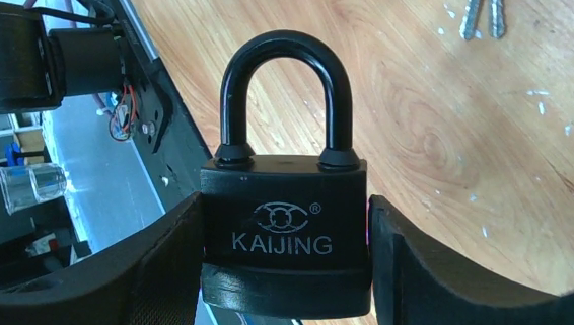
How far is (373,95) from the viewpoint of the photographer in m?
0.203

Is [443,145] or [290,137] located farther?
[290,137]

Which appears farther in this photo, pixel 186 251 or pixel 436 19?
pixel 436 19

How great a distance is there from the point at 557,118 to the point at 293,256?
9.9cm

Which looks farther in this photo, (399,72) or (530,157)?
(399,72)

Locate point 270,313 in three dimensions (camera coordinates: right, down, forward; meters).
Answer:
(-0.005, 0.045, 0.131)

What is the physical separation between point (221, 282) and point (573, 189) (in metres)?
0.119

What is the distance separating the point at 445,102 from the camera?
0.173 meters

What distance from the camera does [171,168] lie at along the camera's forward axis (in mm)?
410

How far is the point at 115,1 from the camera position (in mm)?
435

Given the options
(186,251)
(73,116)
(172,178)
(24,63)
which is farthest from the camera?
(73,116)

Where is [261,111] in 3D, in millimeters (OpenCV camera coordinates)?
(-16, -33, 280)

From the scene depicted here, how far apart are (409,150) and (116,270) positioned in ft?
0.466

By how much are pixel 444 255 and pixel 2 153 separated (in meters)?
4.399

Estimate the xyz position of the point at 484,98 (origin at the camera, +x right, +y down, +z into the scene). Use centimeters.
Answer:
(7.4, -2.4, 16.0)

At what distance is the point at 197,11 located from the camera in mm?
319

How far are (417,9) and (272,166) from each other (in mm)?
95

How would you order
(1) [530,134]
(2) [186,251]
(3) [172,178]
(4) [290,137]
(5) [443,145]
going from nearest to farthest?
(2) [186,251]
(1) [530,134]
(5) [443,145]
(4) [290,137]
(3) [172,178]

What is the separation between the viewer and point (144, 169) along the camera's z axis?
0.474m

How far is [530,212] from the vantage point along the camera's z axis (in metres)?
0.155

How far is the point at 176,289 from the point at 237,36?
209 mm

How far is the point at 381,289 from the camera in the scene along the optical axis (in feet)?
0.389

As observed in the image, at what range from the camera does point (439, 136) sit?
17.9 centimetres
